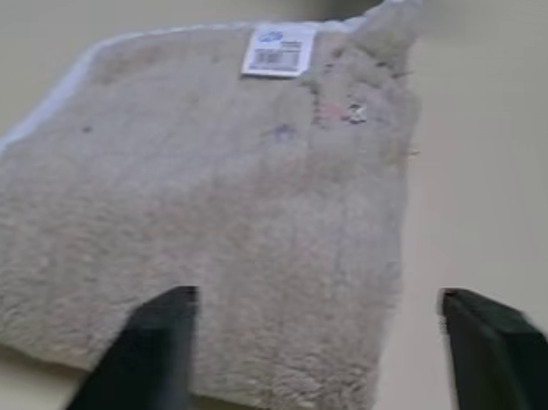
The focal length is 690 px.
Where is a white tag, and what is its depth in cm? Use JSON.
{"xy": [280, 49], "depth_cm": 27.8}
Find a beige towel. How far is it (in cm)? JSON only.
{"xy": [163, 171], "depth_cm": 22.9}
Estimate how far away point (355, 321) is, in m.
0.201
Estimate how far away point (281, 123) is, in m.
0.246
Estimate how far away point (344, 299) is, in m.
0.203
